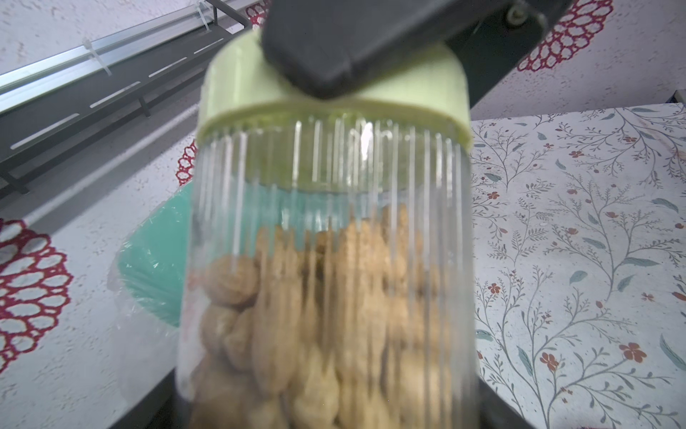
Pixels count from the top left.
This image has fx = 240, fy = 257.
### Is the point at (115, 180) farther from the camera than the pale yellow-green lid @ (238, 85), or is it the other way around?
The point at (115, 180), by depth.

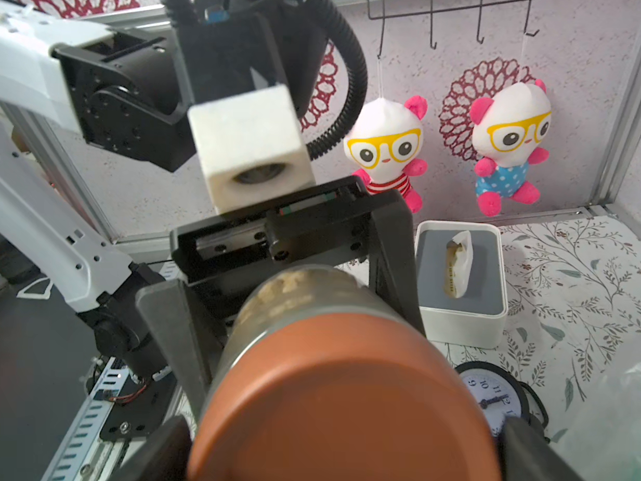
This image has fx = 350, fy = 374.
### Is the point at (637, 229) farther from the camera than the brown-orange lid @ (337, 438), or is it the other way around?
The point at (637, 229), by depth.

